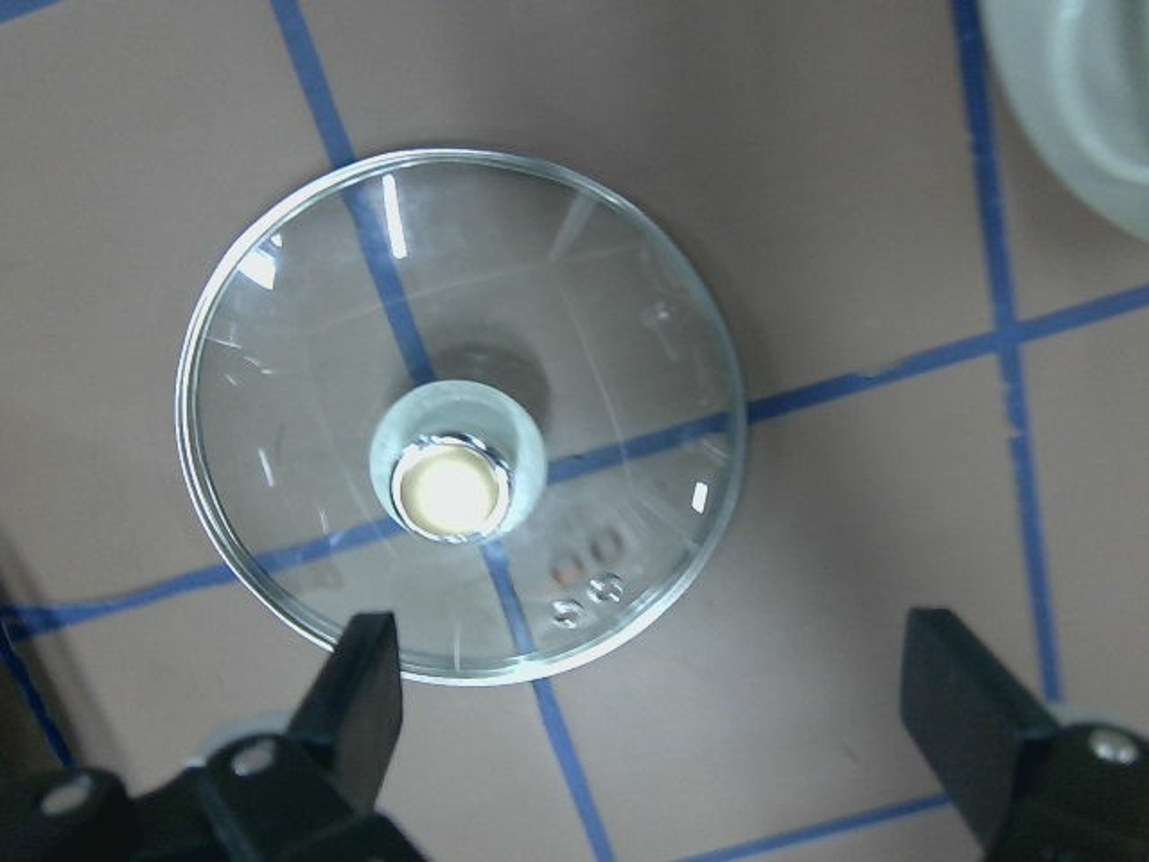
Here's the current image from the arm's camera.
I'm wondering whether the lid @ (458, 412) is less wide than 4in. no
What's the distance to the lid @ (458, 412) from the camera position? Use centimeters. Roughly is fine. Around 31cm.
